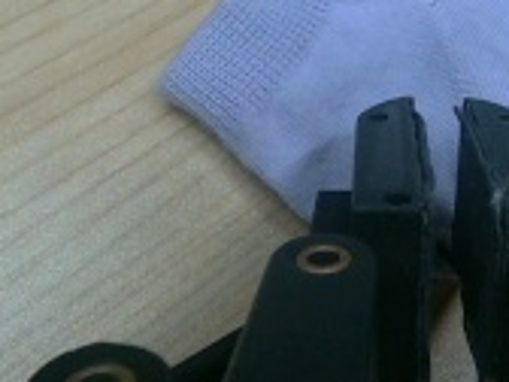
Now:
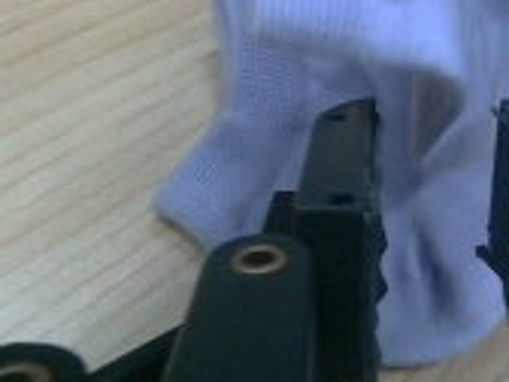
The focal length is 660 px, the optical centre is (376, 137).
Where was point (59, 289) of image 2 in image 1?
[46, 177]
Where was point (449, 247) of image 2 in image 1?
hidden
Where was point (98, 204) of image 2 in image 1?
[92, 82]
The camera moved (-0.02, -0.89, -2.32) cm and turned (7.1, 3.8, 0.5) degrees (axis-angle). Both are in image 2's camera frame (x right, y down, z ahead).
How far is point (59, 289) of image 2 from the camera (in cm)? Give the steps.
In image 1: (46, 177)
Lens distortion: small
Without the rotation = (46, 177) rotated by (-7.1, -3.8, -0.5) degrees = (-16, 266)
Parallax in x = -16 - 59 = -75 px
Pixels from centre = -16 - 376 = -392 px
Depth = (focal length * move right - pixels from centre * move ahead) / parallax = (660 * (-0.02) - (-392) * (-2.32)) / (-75) = (-13.2 - 909.44) / (-75) = -922.64 / (-75) = 12.3 cm
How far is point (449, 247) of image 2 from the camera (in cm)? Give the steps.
In image 1: hidden, so can't triangulate
Depth by eye ~ 12.8 cm
